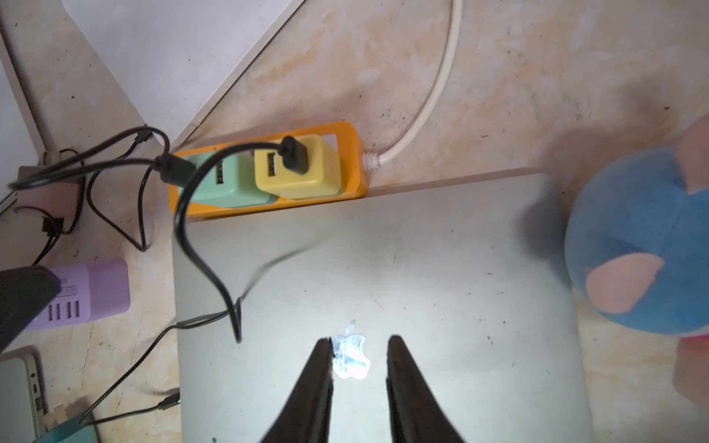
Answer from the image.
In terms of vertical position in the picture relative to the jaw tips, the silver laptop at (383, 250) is further up.
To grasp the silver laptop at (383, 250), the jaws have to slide right.
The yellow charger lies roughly 83mm from the fingertips.
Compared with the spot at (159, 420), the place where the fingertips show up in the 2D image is higher.
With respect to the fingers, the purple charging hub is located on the left.
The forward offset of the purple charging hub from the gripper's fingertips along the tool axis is 101mm.
